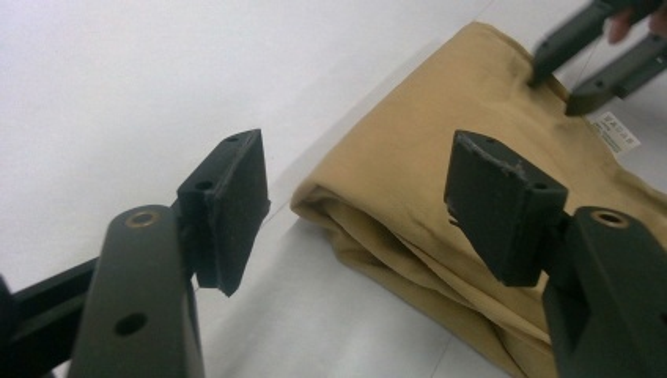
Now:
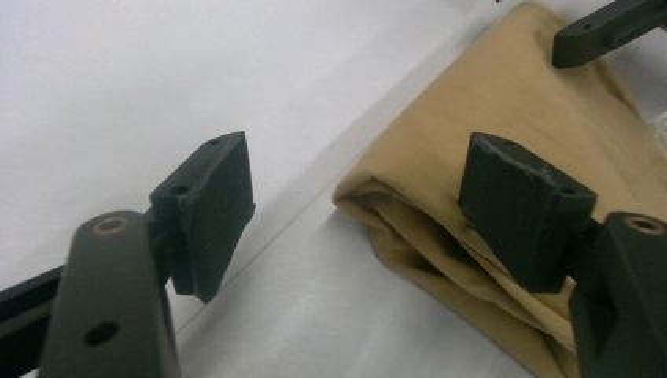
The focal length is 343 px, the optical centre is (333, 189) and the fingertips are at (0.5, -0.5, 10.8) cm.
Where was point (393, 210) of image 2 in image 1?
[342, 214]
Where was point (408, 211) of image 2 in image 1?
[353, 214]
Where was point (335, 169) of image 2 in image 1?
[297, 181]
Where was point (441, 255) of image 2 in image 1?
[387, 250]
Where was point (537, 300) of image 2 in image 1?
[473, 286]
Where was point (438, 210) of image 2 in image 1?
[378, 211]
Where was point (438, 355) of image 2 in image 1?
[394, 340]
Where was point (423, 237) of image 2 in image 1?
[369, 236]
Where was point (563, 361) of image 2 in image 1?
[507, 342]
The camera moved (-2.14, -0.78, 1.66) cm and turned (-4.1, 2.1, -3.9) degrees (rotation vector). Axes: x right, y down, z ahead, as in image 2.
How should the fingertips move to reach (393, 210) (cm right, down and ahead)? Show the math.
Match in image 1: (342, 214)
Lens distortion: small
Corrected for the turn = (342, 214) rotated by (4.1, -2.1, 3.9) degrees = (329, 190)
Shift in x = 329 - 393 = -64 px
Pixels from centre = 329 - 333 = -4 px
Depth = (focal length · move right - pixels from centre · move ahead) / shift = (343 · (-2.14) - (-4) · 1.66) / (-64) = (-734.02 - (-6.64)) / (-64) = -727.38 / (-64) = 11.4 cm
Right of the camera = (x - centre x) · depth / focal length = (393 - 333) · 11.4 / 343 = 2.0 cm
Down from the camera = (y - centre y) · depth / focal length = (210 - 189) · 11.4 / 343 = 0.7 cm
From the fingertips = (right, down, depth) - fingertips = (2.0, 0.7, 11.4) - (0.5, -0.5, 10.8) = (1.5, 1.2, 0.6) cm
Between the fingers? maybe
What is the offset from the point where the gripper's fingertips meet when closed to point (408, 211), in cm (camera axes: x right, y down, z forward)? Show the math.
Match in image 1: (353, 214)
Lens distortion: small
Corrected for the turn = (353, 214) rotated by (4.1, -2.1, 3.9) degrees = (339, 190)
Shift in x = 339 - 408 = -69 px
Pixels from centre = 339 - 333 = 6 px
Depth = (focal length · move right - pixels from centre · move ahead) / shift = (343 · (-2.14) - 6 · 1.66) / (-69) = (-734.02 - 9.96) / (-69) = -743.98 / (-69) = 10.8 cm
Right of the camera = (x - centre x) · depth / focal length = (408 - 333) · 10.8 / 343 = 2.4 cm
Down from the camera = (y - centre y) · depth / focal length = (211 - 189) · 10.8 / 343 = 0.7 cm
From the fingertips = (right, down, depth) - fingertips = (2.4, 0.7, 10.8) - (0.5, -0.5, 10.8) = (1.9, 1.2, 0.0) cm
Between the fingers? maybe
